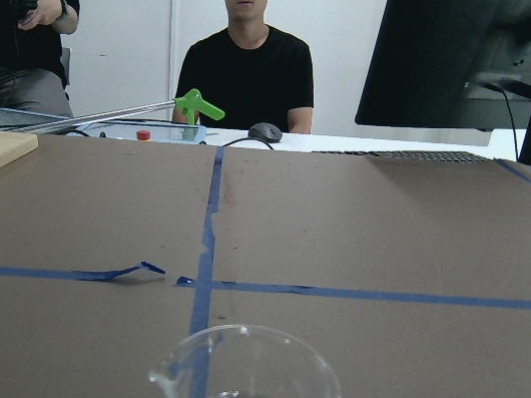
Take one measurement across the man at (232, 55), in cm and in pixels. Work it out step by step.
Actual size ≈ 44.0 cm
Edges: (186, 53), (311, 61)
Apparent size = √((311 - 186)² + (61 - 53)²) = 125 px
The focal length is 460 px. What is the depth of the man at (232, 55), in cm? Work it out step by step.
Depth = focal length · actual size / apparent size = 460 · 44.0 / 125 = 161.9 cm
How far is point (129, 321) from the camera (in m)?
0.259
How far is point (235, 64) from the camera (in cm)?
160.3
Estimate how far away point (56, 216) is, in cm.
39.2
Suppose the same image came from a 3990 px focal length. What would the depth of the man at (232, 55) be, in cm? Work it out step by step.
Depth = focal length · actual size / apparent size = 3990 · 44.0 / 125 = 1404.5 cm
